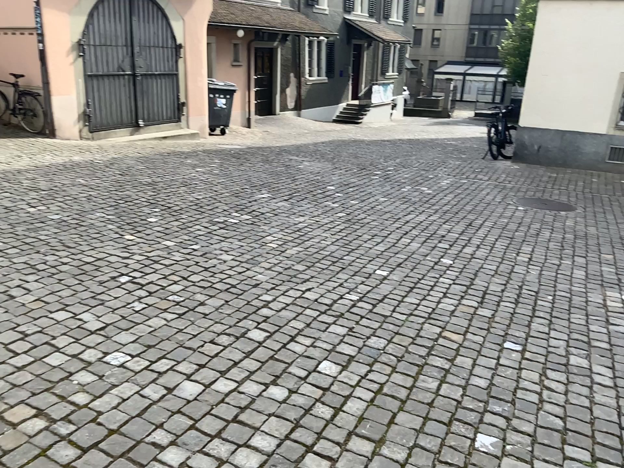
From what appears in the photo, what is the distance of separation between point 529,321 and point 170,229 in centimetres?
296

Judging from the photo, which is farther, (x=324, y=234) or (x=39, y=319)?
(x=324, y=234)

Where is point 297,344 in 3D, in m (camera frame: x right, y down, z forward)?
(-0.05, 0.58, 2.77)

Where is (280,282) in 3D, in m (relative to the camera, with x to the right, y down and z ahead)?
(-0.18, 0.33, 3.56)

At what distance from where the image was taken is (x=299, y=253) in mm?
4203

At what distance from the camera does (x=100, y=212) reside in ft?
16.2

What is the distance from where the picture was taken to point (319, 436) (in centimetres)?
208

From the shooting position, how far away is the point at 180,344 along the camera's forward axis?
8.74ft

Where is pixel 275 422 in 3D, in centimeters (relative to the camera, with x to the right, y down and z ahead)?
(-13, 77, 215)

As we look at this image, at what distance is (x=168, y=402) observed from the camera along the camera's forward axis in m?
2.20

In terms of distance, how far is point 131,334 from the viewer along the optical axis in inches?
107

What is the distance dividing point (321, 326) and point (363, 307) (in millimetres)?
420

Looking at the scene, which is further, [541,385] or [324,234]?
[324,234]

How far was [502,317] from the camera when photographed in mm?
3316

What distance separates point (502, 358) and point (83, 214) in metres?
3.83

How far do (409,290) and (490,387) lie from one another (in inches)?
47.2

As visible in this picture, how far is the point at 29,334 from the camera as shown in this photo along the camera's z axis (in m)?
2.65

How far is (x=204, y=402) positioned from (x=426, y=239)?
3163 mm

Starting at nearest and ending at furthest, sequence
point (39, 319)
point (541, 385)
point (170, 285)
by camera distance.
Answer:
point (541, 385) < point (39, 319) < point (170, 285)

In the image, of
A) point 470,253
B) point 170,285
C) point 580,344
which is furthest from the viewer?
point 470,253

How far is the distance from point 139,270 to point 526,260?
10.5 ft

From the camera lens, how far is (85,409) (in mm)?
2115

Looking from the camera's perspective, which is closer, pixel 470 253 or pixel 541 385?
pixel 541 385
